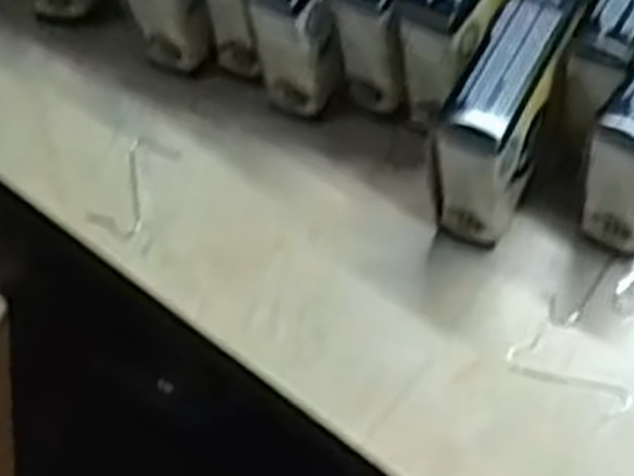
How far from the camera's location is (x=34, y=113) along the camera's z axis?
0.387 m

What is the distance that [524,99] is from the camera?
0.307 metres

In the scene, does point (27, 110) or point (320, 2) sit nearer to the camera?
point (320, 2)

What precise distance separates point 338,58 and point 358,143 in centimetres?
2.8

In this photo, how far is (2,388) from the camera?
0.419 metres

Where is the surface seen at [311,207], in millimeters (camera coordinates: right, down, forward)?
(-1, -9, 354)

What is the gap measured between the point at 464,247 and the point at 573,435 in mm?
67

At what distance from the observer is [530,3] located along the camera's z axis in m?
0.316

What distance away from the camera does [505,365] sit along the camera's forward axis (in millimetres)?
324

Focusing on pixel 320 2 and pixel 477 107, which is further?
pixel 320 2

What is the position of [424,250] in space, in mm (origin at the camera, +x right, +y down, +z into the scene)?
(33, 4, 345)

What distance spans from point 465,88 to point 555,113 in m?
0.041

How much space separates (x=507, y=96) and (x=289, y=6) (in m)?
0.070

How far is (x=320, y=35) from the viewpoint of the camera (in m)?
0.344

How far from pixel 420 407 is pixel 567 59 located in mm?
106

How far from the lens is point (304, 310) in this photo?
0.338 metres

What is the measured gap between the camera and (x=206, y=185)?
366 mm

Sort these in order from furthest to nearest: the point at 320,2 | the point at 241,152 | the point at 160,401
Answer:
the point at 160,401, the point at 241,152, the point at 320,2

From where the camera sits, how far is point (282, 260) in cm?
34.6

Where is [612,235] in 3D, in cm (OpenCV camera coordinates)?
(8.6, -0.1, 32.7)

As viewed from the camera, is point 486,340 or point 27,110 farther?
point 27,110

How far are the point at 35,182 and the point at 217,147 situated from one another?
2.29 inches

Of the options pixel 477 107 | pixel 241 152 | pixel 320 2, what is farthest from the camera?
pixel 241 152
